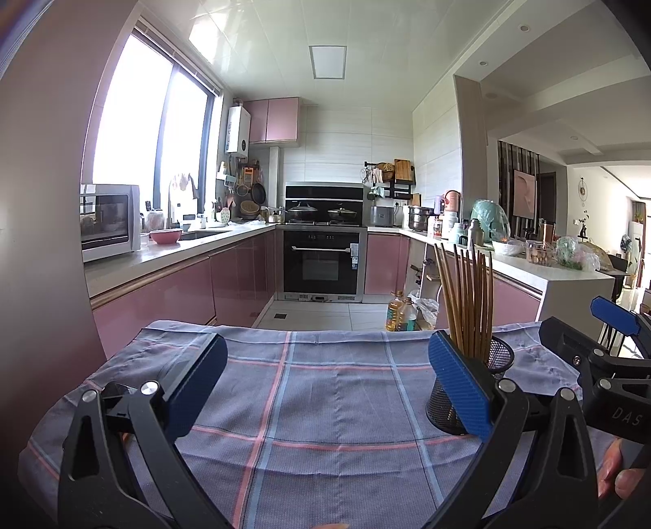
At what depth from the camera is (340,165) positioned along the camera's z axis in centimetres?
282.7

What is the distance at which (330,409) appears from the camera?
0.265 meters

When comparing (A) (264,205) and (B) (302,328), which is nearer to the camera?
(B) (302,328)

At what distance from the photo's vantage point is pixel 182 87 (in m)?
1.451

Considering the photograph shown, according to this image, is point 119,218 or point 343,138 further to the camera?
point 343,138

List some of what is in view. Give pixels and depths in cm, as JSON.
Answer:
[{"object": "cloth", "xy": [334, 411], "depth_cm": 26.2}]

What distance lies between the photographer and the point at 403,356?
37.6cm

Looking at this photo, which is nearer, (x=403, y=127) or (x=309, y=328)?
(x=309, y=328)

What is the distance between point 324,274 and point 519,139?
11.166ft

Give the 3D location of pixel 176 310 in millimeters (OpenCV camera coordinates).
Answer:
(-557, 174, 791)

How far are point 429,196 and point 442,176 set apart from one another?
35.9cm

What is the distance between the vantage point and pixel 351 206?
9.003 feet

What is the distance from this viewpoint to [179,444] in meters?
0.173

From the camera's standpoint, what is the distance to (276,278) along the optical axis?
2.544m

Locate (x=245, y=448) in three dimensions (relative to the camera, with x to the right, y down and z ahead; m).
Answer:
(-0.082, 0.186, 0.191)

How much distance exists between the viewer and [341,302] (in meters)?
2.579

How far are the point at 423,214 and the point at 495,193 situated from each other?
70.65 inches

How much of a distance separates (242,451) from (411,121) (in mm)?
3394
